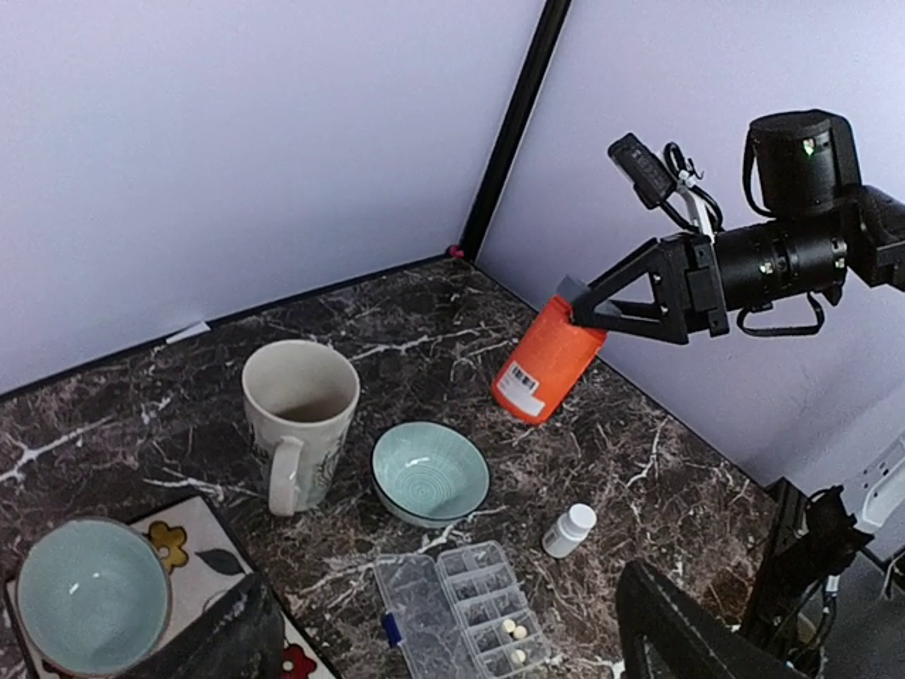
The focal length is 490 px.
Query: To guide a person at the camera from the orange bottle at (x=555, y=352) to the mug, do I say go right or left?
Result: left
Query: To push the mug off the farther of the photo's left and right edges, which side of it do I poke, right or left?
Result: left
